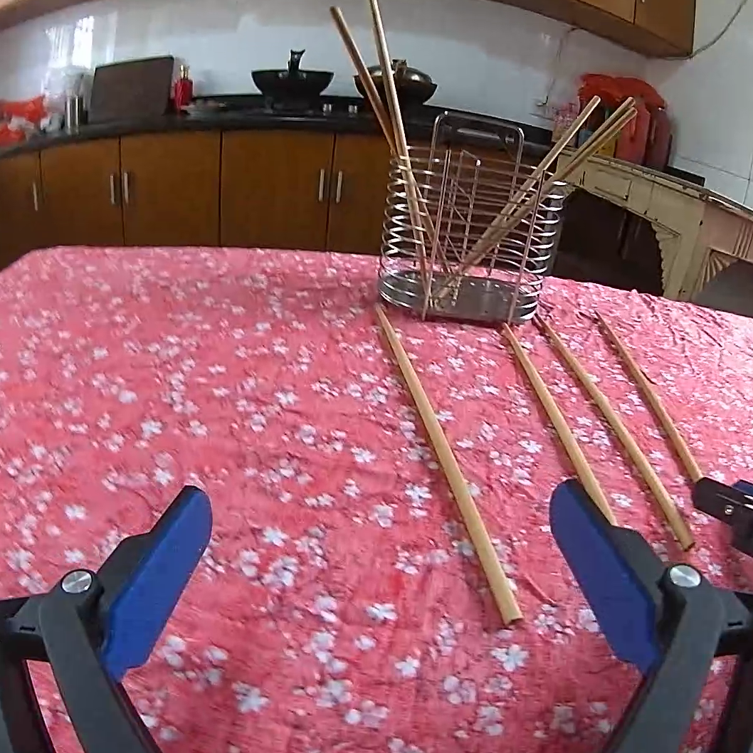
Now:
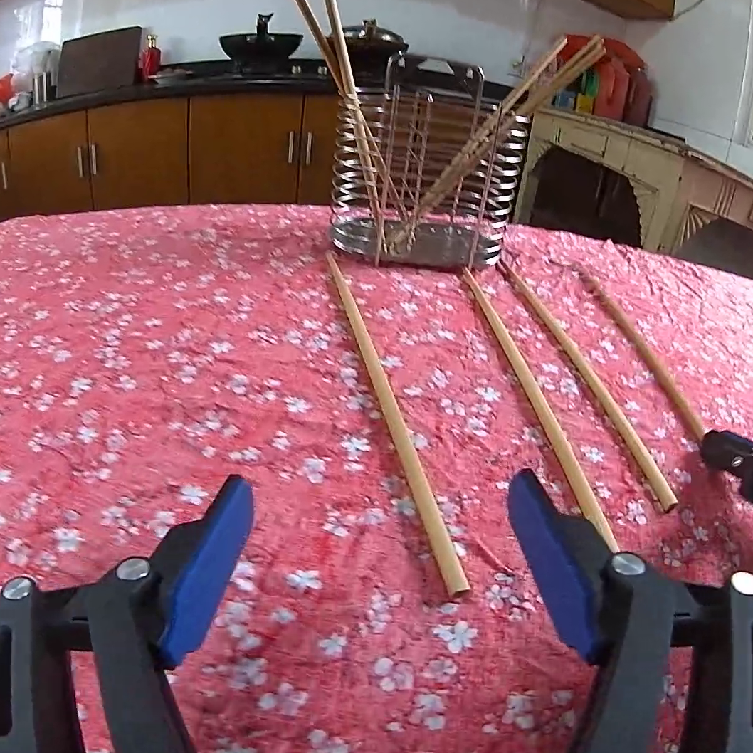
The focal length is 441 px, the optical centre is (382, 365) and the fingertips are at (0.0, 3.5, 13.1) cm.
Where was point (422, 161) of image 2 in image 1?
[468, 222]
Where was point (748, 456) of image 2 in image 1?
[747, 508]
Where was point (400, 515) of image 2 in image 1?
[460, 555]
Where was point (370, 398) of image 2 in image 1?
[428, 449]
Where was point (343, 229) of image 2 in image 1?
[389, 282]
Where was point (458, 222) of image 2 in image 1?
[496, 276]
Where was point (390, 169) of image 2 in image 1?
[438, 229]
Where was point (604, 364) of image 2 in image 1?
[632, 416]
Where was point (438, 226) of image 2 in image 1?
[477, 280]
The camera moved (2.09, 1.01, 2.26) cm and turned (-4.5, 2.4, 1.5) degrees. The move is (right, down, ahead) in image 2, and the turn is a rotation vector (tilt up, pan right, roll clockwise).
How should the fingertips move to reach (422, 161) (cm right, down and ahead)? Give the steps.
In image 1: (468, 222)
Lens distortion: large, but it mostly cancels out here
With the camera's turn undone = (468, 222) rotated by (4.5, -2.4, -1.5) degrees = (447, 182)
Disparity in x = 447 - 422 = 25 px
Pixels from centre = 447 - 382 = 65 px
Depth = (focal length * move right - pixels from centre * move ahead) / disparity = (441 * 2.09 - 65 * 2.26) / 25 = (921.69 - 146.9) / 25 = 774.79 / 25 = 31.0 cm
Right of the camera: about 3.0 cm
Down from the camera: about -15.5 cm
From the fingertips = (right, down, depth) - fingertips = (3.0, -15.5, 31.0) - (0.0, 3.5, 13.1) = (3.0, -19.0, 17.9) cm
Between the fingers? no
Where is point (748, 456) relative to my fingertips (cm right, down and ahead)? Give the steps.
In image 1: (747, 508)
Lens distortion: too large to triangulate
Depth: about 14.9 cm
Right of the camera: about 17.1 cm
Down from the camera: about 4.3 cm
From the fingertips = (right, down, depth) - fingertips = (17.1, 4.3, 14.9) - (0.0, 3.5, 13.1) = (17.1, 0.8, 1.8) cm
Between the fingers? no
